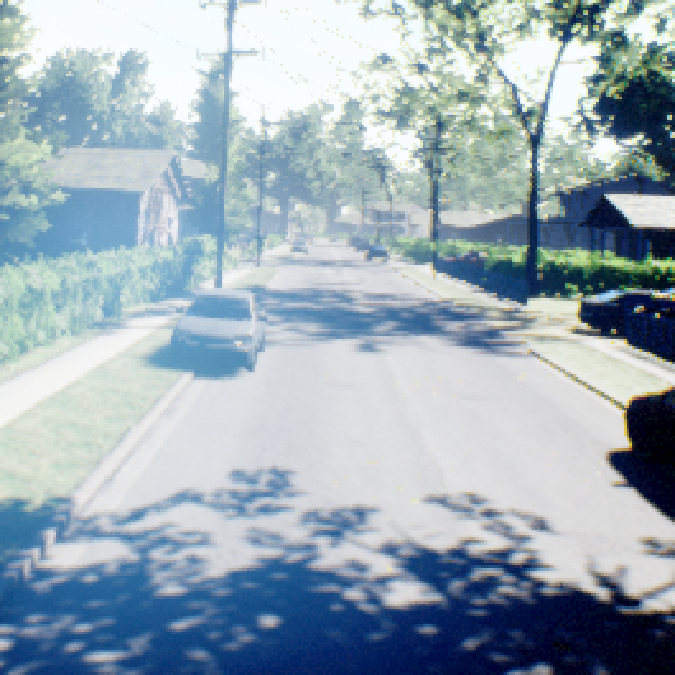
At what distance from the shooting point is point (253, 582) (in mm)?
8436

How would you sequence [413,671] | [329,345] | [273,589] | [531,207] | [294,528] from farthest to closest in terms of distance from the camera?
[531,207]
[329,345]
[294,528]
[273,589]
[413,671]

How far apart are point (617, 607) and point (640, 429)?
244 inches

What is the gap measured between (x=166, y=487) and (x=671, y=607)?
5443mm

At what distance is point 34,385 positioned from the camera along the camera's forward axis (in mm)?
15181

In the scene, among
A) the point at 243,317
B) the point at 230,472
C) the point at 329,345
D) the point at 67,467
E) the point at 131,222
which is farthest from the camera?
the point at 131,222

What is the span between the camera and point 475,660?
7580 mm

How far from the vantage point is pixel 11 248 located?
34.4 metres

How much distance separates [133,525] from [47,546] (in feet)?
3.79

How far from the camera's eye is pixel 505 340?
2882 cm

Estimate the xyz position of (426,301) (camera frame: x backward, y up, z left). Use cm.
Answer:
(-4189, 201, -401)

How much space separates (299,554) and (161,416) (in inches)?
229

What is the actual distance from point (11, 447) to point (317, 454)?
4506 millimetres

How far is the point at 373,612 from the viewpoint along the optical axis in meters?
8.16

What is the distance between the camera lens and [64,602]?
7494 millimetres

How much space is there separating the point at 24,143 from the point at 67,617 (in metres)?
26.5

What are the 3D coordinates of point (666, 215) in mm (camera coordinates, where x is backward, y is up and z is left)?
(-59922, 8788, -21278)

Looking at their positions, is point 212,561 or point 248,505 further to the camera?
point 248,505

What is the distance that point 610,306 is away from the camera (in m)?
32.5

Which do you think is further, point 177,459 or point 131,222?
point 131,222

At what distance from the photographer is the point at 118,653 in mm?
6833

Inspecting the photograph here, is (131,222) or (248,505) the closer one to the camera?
(248,505)

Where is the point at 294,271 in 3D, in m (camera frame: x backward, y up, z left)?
(-60.07, 4.94, 3.34)
